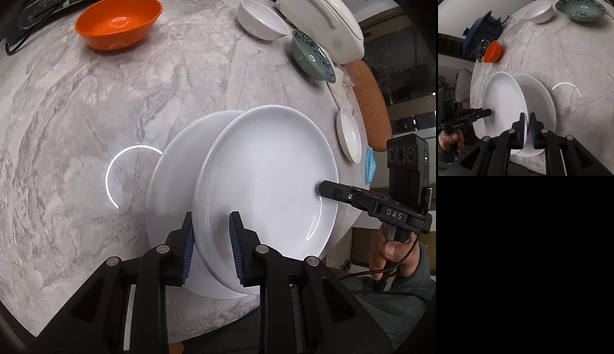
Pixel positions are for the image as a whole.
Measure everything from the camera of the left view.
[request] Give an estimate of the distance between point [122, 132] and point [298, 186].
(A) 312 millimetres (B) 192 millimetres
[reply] (B)
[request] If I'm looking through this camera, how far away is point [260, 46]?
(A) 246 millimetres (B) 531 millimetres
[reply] (A)
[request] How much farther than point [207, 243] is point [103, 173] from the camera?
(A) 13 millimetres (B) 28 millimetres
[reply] (B)
